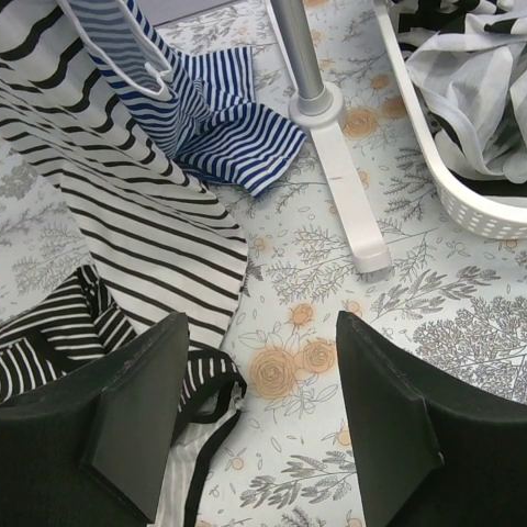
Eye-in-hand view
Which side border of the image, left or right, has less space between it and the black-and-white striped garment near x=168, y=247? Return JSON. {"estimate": "left"}
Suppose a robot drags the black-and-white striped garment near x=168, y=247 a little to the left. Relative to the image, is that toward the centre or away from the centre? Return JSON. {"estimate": "away from the centre"}
